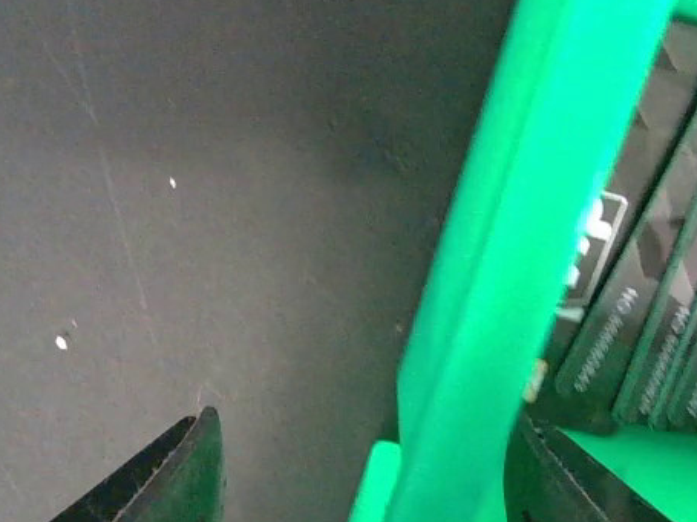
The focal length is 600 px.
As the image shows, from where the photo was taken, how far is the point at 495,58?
13.4 cm

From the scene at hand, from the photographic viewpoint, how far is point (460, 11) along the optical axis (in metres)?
0.13

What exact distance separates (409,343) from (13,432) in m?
0.12

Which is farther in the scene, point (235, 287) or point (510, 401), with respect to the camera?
point (235, 287)

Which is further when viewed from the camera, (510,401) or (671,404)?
(671,404)

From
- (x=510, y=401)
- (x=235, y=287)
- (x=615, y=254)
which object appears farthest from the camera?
(x=235, y=287)

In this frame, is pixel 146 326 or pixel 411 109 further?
pixel 146 326

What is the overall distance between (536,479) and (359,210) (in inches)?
3.28

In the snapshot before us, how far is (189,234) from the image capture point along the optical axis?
5.97 inches

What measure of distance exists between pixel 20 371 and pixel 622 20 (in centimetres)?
16.8

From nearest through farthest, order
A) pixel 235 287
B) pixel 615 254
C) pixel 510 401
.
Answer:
pixel 510 401 → pixel 615 254 → pixel 235 287

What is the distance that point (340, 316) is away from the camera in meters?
0.16

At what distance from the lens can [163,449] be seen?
0.258 ft

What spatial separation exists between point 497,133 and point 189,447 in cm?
8.0

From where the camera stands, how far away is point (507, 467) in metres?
0.09

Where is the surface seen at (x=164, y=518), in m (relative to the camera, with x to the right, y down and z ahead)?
(-0.021, 0.030, 0.070)

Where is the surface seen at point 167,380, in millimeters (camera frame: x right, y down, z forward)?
(-49, 32, 165)

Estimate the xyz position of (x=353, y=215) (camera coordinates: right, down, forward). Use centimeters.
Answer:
(0.1, -1.1, 14.7)

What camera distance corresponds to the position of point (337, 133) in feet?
0.47

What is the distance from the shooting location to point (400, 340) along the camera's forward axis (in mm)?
157

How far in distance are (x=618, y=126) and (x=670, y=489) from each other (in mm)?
106

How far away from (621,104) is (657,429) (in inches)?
4.24

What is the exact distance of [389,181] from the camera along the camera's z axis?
0.14 metres
